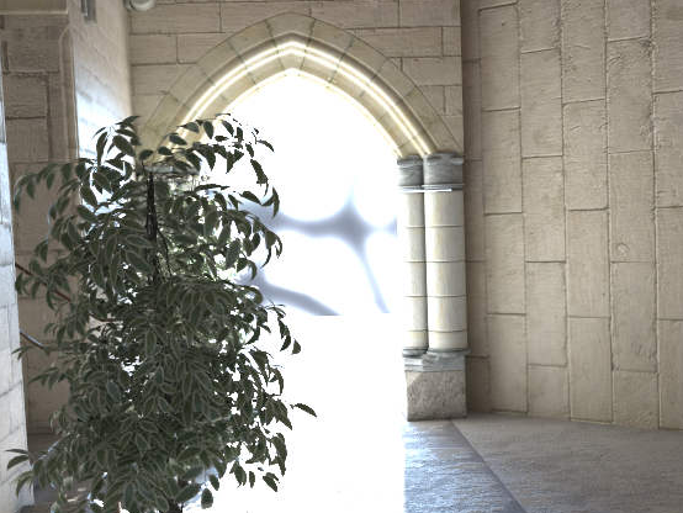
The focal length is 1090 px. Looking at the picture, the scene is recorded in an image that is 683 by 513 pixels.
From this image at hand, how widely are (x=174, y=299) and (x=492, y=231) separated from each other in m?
4.87

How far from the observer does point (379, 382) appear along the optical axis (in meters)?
9.04

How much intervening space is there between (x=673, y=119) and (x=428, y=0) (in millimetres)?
1782

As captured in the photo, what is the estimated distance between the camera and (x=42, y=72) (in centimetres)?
506

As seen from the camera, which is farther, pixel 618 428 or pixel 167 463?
pixel 618 428

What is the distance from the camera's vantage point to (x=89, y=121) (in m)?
5.43

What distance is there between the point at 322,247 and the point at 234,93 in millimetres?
2096

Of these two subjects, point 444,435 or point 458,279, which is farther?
point 458,279

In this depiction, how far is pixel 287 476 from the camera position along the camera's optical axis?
5754 mm

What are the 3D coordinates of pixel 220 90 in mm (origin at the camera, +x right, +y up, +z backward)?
(-784, 1069, -7215)

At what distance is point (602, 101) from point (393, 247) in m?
2.74

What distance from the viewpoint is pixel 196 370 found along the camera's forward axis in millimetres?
2621

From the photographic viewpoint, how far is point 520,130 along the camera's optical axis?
7170 mm

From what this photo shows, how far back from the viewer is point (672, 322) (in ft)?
21.4

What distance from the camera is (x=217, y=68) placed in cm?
712

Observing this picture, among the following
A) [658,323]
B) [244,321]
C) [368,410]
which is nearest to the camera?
[244,321]

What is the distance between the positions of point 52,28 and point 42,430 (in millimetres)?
1835

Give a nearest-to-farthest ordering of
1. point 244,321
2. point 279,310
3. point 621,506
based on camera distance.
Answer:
point 279,310 < point 244,321 < point 621,506

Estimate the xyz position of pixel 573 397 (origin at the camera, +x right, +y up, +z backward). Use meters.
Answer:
(1.51, -0.91, -6.98)

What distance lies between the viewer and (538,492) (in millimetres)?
5187

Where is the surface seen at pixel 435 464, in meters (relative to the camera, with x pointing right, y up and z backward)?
(0.52, -1.14, -5.90)

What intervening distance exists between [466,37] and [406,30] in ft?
1.60

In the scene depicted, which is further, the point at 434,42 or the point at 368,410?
the point at 368,410
